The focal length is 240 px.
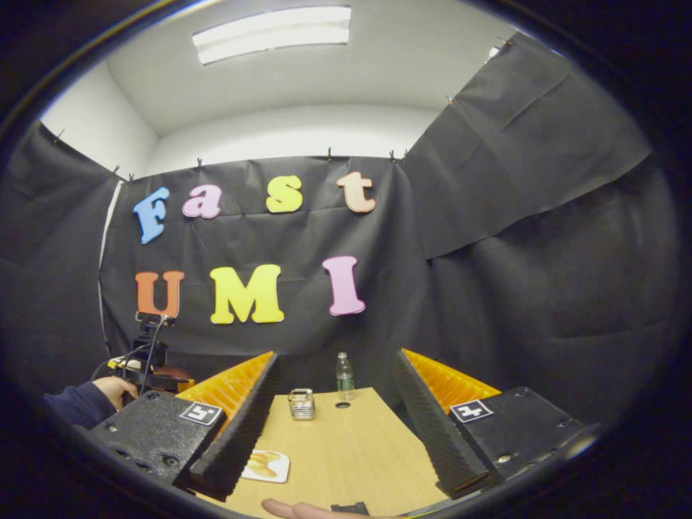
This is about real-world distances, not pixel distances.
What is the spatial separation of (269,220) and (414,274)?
0.81 m

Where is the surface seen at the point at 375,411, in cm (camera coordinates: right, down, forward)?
(10.1, 54.0, 57.4)

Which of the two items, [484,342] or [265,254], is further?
[265,254]

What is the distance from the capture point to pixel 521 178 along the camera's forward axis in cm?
54.3

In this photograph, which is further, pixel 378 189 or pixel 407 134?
pixel 407 134

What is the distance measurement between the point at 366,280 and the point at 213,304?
74.3 centimetres

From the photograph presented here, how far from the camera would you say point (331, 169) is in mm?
1359

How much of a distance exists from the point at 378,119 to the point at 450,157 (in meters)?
1.71

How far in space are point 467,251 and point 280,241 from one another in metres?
0.87

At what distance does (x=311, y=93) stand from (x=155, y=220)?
2322mm

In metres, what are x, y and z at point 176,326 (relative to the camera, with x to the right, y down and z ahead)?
(-0.817, 0.363, 0.854)

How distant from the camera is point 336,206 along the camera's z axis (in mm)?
1247

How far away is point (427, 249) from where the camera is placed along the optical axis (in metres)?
1.12

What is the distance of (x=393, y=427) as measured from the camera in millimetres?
458

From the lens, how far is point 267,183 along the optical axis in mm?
1233

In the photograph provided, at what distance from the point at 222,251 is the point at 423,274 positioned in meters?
1.01

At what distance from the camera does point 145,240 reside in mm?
952

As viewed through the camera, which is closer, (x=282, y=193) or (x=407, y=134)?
(x=282, y=193)

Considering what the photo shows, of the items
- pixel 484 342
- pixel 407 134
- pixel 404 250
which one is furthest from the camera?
pixel 407 134

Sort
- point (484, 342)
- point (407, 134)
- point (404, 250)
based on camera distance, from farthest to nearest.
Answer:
point (407, 134), point (404, 250), point (484, 342)

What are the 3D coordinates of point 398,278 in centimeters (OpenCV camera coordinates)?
(25.6, 10.5, 111.0)

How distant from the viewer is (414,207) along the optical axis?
1.27 m

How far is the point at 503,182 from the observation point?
625 mm
